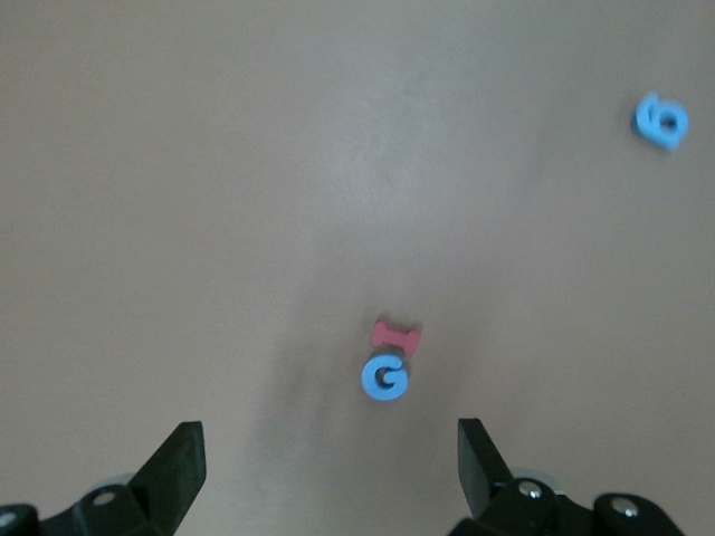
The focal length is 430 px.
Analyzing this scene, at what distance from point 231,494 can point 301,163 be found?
0.244 m

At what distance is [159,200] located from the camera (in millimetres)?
301

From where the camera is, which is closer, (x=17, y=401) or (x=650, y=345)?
(x=650, y=345)

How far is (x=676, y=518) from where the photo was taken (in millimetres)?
299

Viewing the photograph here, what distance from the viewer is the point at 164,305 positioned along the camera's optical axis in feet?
1.006

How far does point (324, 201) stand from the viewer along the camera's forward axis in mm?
296

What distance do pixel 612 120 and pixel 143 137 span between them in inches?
12.48

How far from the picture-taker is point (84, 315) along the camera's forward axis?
310 millimetres

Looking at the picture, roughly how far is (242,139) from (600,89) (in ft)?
0.786

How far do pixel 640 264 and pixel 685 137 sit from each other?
8.7cm

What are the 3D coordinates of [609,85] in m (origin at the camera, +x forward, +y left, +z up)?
(0.280, -0.163, 0.121)

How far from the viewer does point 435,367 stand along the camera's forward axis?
301mm

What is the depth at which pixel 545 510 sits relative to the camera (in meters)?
0.097

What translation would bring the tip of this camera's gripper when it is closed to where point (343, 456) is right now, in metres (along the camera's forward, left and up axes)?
(0.145, 0.001, -0.074)

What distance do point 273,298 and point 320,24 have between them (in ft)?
0.617

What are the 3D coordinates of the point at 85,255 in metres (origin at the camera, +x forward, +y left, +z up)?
(0.307, 0.196, 0.010)

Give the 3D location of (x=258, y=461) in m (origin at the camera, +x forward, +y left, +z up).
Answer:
(0.312, 0.073, -0.139)

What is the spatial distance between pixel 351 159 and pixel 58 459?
310 millimetres

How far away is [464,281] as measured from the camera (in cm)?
29.6

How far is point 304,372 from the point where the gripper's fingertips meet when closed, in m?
0.145

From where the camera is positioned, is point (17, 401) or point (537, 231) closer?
point (537, 231)

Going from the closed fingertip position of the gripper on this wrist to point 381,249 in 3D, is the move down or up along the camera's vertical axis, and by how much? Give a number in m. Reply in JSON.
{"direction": "up", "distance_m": 0.074}

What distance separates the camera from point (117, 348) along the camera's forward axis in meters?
0.311

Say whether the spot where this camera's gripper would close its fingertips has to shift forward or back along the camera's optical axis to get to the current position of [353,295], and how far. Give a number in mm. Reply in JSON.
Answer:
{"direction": "forward", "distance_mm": 136}
